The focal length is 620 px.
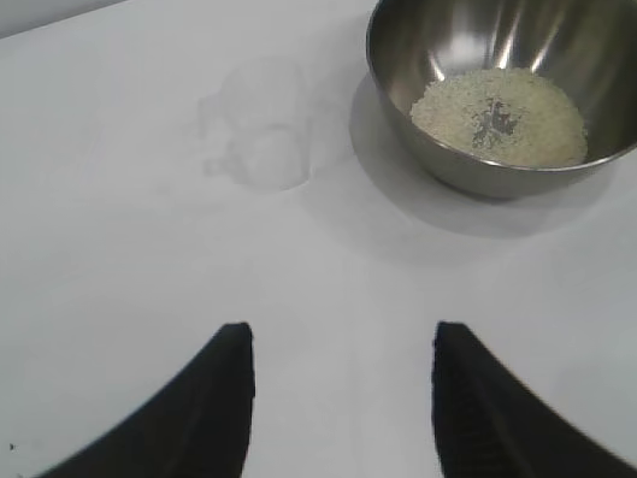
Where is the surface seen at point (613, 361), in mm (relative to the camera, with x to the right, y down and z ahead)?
(191, 80, 399)

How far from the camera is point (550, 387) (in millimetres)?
391

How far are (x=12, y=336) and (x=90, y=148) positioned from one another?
6.02 inches

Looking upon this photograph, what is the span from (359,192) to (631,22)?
23.0 cm

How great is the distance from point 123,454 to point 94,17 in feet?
1.826

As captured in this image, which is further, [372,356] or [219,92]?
[219,92]

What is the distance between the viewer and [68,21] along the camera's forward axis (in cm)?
55.5

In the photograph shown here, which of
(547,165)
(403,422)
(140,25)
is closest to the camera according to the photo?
(403,422)

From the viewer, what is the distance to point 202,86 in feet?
1.694

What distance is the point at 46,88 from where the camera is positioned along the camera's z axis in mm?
516

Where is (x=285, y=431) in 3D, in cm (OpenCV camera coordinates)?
(-1.9, 11.6, 37.9)

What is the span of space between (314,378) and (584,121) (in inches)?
11.13

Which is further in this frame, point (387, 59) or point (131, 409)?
point (387, 59)

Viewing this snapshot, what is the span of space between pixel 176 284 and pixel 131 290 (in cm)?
2.9

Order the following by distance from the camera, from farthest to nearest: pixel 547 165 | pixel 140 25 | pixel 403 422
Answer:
pixel 140 25 > pixel 547 165 > pixel 403 422

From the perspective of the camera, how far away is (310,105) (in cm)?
50.4

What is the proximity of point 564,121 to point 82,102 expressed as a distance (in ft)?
1.252

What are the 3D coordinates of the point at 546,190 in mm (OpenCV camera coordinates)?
(157, -33, 422)

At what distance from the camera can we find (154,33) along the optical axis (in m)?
0.548

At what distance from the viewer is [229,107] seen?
504mm

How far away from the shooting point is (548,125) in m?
0.476

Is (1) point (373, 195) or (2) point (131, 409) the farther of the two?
(1) point (373, 195)

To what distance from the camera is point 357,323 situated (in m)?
0.413
